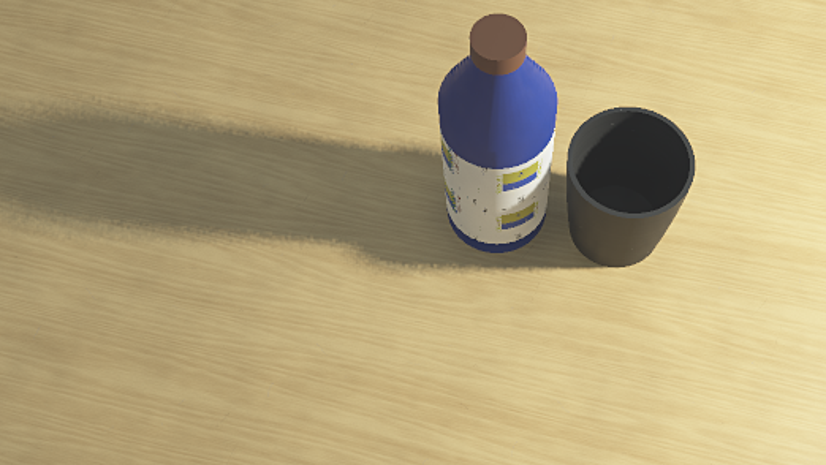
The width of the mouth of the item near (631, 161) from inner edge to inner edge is 7.2 cm.
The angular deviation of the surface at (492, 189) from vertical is 0 deg.
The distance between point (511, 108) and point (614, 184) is 17.3 cm.
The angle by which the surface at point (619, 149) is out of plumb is 5 deg.
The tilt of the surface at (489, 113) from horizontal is 61 deg.
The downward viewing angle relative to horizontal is 64 deg.
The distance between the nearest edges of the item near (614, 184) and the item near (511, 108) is 0.9 cm.
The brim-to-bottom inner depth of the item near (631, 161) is 8.5 cm.
